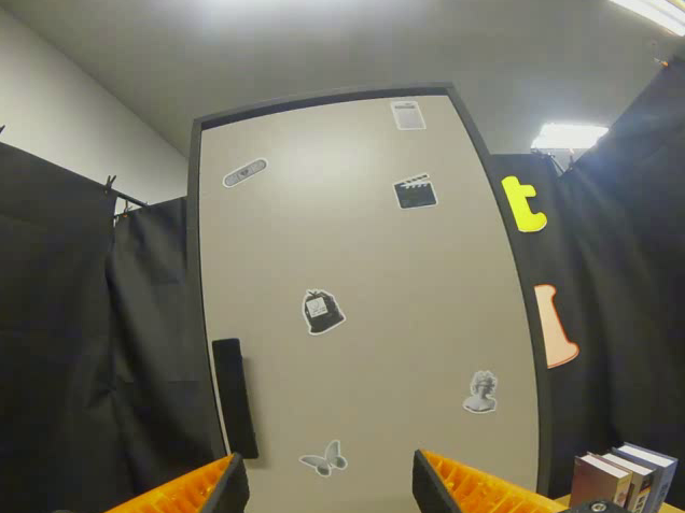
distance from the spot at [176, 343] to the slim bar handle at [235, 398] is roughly 79.4 centimetres
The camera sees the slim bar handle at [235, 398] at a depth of 31.2 centimetres.
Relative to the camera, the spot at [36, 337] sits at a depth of 72.4 centimetres.
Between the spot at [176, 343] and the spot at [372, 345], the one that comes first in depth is the spot at [372, 345].
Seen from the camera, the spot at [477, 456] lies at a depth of 28.8 centimetres.
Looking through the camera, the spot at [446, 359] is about 32.6 centimetres away.
